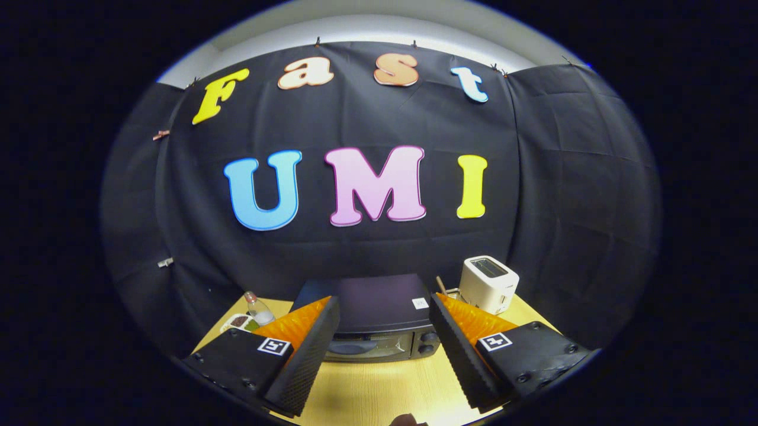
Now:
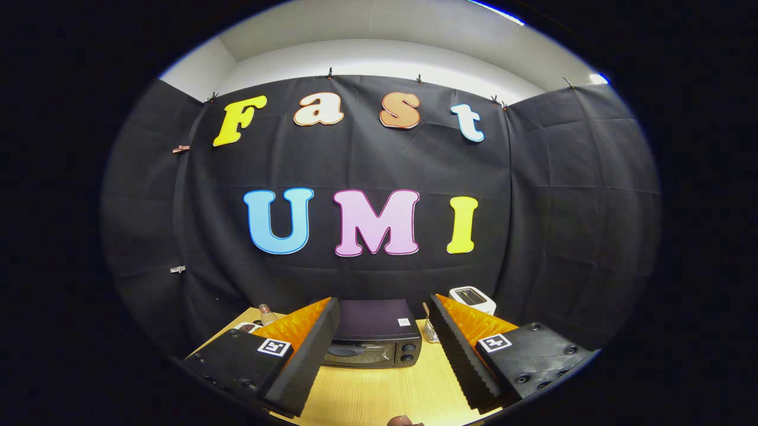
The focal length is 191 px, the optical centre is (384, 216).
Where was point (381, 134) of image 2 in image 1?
[377, 91]
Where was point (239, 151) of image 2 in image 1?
[218, 123]
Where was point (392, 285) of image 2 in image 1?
[398, 257]
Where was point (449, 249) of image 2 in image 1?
[459, 214]
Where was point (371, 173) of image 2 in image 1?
[367, 130]
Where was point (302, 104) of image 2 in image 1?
[287, 70]
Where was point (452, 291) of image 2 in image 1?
[467, 261]
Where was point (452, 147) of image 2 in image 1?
[455, 105]
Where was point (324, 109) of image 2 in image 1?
[312, 71]
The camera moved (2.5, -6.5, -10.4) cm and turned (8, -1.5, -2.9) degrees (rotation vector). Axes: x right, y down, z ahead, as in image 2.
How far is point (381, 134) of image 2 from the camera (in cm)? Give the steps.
In image 1: (377, 91)
Lens distortion: too large to triangulate
Estimated depth ≈ 76.9 cm
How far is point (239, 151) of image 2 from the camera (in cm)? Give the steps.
In image 1: (218, 123)
Lens distortion: too large to triangulate
Estimated depth ≈ 67.6 cm
